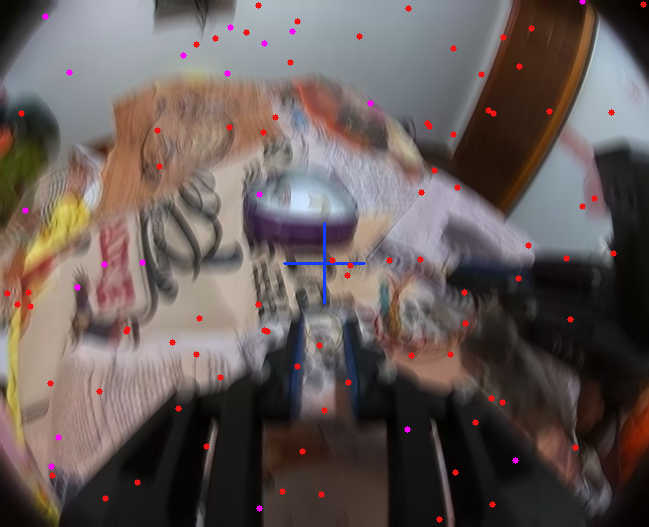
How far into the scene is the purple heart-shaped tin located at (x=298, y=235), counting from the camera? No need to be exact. 8 inches
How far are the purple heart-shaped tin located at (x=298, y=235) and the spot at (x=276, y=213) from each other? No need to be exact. 1 inch
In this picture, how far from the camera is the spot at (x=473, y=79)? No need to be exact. 54 inches
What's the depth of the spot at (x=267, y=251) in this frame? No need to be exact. 8 inches
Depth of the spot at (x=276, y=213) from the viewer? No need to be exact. 8 inches
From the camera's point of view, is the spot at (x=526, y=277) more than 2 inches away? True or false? True
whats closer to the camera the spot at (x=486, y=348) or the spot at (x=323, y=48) The spot at (x=486, y=348)
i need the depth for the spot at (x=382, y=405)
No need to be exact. 3 inches
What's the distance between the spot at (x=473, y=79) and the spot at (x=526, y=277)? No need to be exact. 90 inches
